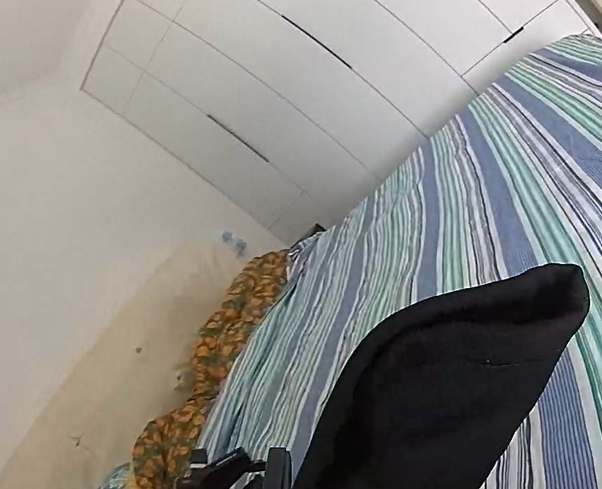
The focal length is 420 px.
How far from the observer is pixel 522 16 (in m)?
1.76

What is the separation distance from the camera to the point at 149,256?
6.825ft

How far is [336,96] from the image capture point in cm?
229.2

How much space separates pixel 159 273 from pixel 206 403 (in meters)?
0.77

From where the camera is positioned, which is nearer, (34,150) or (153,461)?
(153,461)

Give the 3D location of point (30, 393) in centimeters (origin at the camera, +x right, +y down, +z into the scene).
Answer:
(-101.6, 49.4, 127.7)

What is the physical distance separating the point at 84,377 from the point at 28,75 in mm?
2285

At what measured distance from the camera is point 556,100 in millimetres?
874

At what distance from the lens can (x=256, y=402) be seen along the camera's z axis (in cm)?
107.1

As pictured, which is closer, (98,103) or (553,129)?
(553,129)

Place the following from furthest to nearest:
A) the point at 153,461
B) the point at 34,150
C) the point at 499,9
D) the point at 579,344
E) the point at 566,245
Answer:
the point at 34,150 > the point at 499,9 > the point at 153,461 > the point at 566,245 > the point at 579,344

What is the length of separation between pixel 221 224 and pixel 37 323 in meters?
1.30

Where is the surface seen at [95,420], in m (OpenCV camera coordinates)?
(-0.707, 0.561, 1.226)

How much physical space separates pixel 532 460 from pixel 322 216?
239.9 cm

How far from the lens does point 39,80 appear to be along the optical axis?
8.117 ft

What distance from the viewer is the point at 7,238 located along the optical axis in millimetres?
1658

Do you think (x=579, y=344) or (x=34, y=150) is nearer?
(x=579, y=344)

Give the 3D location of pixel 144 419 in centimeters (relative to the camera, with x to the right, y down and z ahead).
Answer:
(-54.8, 58.2, 130.0)

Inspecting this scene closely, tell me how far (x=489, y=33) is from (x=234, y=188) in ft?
5.95

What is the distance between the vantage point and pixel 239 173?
2.70 metres

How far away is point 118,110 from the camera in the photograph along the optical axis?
269.0 cm

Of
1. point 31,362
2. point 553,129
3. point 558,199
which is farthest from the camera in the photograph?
point 31,362

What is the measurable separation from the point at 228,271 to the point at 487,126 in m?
1.33
